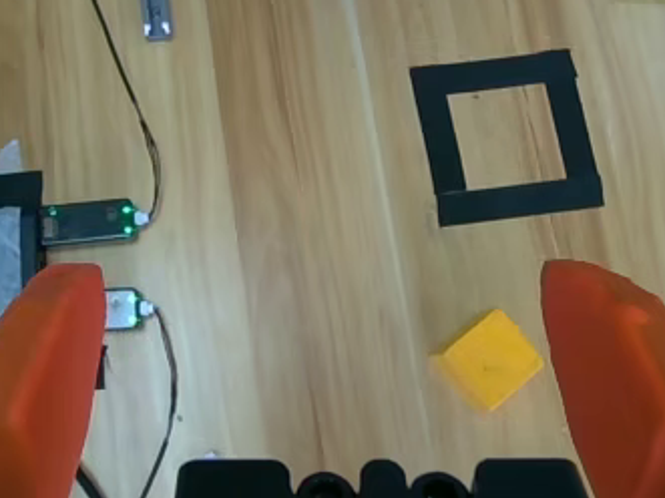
### Please state which is smaller in reality, the yellow block at (491, 360) or the black tape square. Format: JSON
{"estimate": "yellow block"}

### To place the yellow block at (491, 360) at the black tape square, would a person move it down or up in the picture? Format: JSON
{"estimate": "up"}

### Should the yellow block at (491, 360) go left or right if it is to be horizontally centred in this photo? Format: JSON
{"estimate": "left"}

### answer left or right: which way must the black tape square move to be horizontally centred in the image? Format: JSON
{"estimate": "left"}

